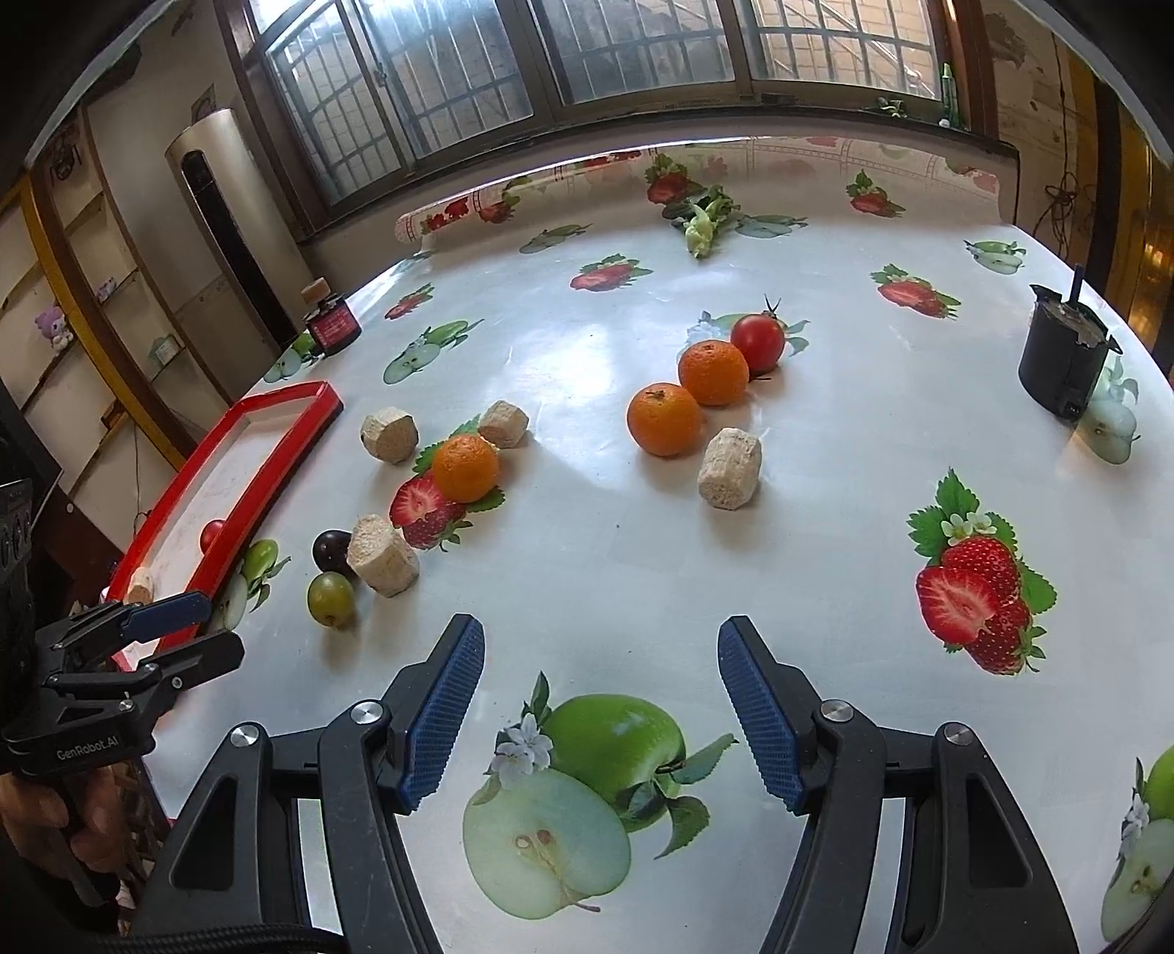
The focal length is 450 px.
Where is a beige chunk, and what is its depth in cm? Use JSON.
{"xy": [727, 478], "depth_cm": 17.2}
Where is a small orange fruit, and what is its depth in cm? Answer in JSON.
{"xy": [711, 369], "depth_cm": 21.0}
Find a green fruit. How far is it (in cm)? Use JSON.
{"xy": [544, 846], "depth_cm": 11.9}
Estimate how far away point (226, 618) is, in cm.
22.3
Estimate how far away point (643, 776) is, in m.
0.129
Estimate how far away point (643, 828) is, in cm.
11.7
